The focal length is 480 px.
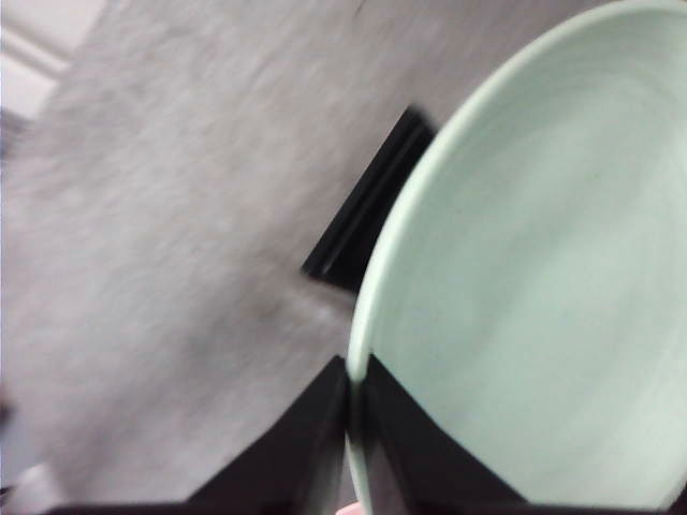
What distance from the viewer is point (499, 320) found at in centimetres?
15.3

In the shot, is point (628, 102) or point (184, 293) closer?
point (628, 102)

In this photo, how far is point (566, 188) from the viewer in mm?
151

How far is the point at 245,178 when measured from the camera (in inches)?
16.90

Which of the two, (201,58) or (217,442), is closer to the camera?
(217,442)

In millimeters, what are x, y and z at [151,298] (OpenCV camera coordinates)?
(-185, 40, 449)

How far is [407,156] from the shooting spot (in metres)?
0.282

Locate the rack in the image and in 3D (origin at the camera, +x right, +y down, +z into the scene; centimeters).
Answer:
(369, 204), at (1.1, -3.1, 28.7)

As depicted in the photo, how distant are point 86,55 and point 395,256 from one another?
60.7 cm

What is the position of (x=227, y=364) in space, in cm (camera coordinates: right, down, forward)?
(-10.3, 8.9, 39.8)

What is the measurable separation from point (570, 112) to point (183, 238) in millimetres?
378

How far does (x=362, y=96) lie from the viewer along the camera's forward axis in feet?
1.288

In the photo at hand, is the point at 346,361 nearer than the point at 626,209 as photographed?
Yes

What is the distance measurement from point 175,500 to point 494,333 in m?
0.349

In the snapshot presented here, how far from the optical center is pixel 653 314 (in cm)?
17.9

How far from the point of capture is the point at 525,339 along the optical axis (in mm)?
158

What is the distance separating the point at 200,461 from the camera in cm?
39.0

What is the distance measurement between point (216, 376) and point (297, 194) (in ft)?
0.540
